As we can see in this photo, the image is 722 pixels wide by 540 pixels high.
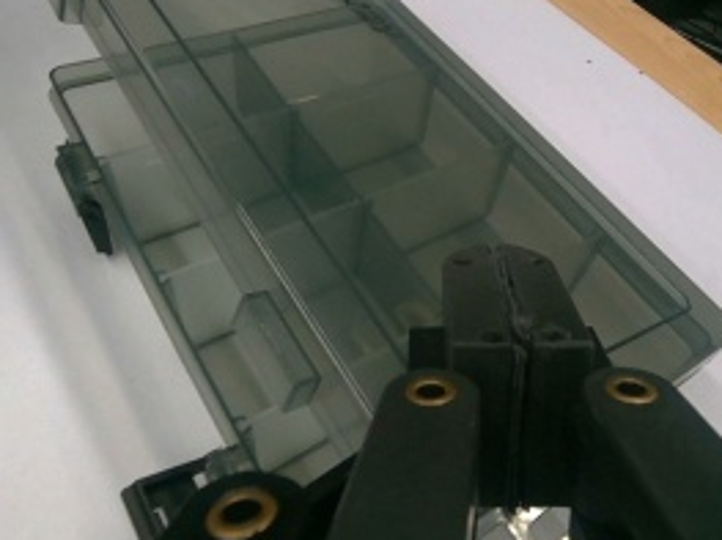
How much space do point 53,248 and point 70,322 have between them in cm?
3.2

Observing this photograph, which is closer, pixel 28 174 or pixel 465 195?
pixel 465 195

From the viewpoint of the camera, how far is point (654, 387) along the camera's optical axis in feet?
0.22

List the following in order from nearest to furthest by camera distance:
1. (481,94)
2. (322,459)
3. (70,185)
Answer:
1. (322,459)
2. (70,185)
3. (481,94)

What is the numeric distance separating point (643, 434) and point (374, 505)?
2.9 cm

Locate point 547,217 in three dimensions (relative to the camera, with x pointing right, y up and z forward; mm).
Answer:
(66, 18, 204)

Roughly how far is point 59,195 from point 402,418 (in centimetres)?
20.7

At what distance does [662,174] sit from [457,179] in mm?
128

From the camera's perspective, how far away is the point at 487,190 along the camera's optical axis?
8.56 inches

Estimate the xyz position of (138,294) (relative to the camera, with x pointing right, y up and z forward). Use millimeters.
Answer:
(-73, -8, 212)

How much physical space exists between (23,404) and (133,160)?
7.9 cm

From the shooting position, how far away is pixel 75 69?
0.21 meters

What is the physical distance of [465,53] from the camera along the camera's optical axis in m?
0.31

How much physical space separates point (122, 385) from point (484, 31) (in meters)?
0.26

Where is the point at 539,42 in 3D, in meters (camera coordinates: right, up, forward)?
(0.102, 0.130, 0.327)

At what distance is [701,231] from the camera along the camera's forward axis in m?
0.25

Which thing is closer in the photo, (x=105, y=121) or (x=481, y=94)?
(x=105, y=121)

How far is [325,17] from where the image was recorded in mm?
251

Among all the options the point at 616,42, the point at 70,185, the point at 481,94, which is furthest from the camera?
the point at 616,42

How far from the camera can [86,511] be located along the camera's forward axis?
17.1 cm

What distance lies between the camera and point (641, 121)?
0.959 ft

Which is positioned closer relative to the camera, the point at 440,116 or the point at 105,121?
the point at 105,121

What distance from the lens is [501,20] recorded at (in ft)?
1.10
